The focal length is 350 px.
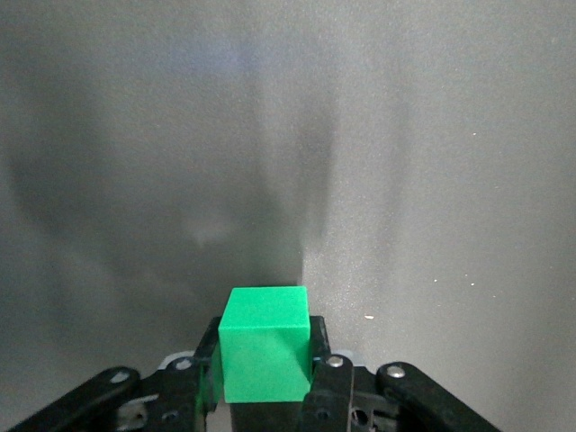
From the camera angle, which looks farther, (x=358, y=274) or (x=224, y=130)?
(x=358, y=274)

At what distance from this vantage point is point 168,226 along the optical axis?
163 millimetres

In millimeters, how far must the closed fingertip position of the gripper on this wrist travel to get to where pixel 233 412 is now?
69

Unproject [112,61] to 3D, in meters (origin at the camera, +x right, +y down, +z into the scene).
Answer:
(-0.072, -0.064, 0.139)

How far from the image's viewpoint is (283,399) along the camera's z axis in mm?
140

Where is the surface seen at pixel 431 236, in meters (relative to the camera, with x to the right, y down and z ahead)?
(0.072, 0.008, 0.179)

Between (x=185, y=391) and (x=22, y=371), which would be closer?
(x=185, y=391)

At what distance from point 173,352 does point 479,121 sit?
19.3 centimetres

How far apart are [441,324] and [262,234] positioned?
0.117 metres

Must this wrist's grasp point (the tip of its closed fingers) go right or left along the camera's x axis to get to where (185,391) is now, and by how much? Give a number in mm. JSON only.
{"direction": "left", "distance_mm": 19}

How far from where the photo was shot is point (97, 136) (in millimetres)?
147

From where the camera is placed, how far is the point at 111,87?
14.2cm

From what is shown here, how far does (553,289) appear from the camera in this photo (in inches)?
7.82

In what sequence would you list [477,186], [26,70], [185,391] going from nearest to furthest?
[185,391]
[26,70]
[477,186]

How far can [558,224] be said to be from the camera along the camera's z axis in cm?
18.5

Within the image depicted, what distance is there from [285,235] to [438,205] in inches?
3.07

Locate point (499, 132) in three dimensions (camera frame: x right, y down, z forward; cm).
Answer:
(9.9, -4.2, 16.5)

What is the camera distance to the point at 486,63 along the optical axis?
0.506 ft

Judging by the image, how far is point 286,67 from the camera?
0.146 metres

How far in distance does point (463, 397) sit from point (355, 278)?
117 millimetres

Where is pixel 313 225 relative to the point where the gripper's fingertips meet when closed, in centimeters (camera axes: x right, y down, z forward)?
(2.1, -6.0, 0.6)

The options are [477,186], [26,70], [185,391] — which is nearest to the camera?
[185,391]

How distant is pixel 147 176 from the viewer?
0.155 m

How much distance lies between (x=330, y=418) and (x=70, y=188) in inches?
5.58

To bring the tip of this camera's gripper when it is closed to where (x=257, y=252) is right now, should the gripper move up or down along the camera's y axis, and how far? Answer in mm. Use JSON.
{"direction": "up", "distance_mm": 46}

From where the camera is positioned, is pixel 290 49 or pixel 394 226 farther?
pixel 394 226

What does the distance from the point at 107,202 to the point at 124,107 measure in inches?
1.70
